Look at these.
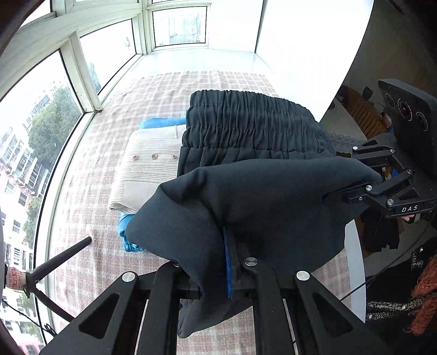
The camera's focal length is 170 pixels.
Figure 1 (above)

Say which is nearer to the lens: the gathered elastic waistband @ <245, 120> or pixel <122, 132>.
The gathered elastic waistband @ <245, 120>.

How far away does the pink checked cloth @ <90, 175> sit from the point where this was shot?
Around 333 millimeters.

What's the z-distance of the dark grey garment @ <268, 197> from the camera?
Around 117 millimeters.

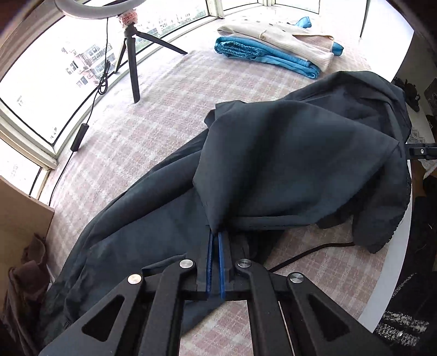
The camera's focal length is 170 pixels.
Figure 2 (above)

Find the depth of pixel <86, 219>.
Around 210 millimeters.

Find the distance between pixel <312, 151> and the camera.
Around 107 millimeters.

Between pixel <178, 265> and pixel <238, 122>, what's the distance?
Around 96 millimeters.

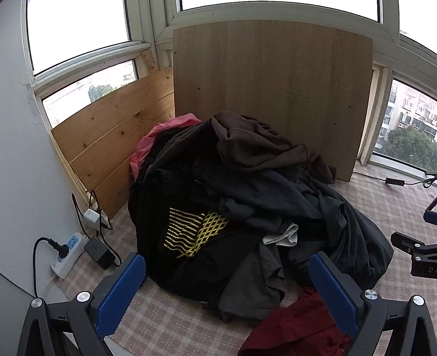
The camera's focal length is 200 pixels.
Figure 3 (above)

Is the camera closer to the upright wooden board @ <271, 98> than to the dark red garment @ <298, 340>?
No.

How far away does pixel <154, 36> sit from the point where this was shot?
Around 495 millimeters.

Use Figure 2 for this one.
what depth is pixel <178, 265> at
Around 73 millimeters.

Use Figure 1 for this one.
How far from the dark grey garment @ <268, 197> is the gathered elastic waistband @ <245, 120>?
Around 99 millimeters.

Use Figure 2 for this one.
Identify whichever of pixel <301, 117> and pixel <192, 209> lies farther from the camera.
Pixel <192, 209>.

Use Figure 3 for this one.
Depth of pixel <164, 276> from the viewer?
Around 297 millimeters.

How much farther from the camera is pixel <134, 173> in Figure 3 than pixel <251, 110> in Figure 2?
349 millimeters.

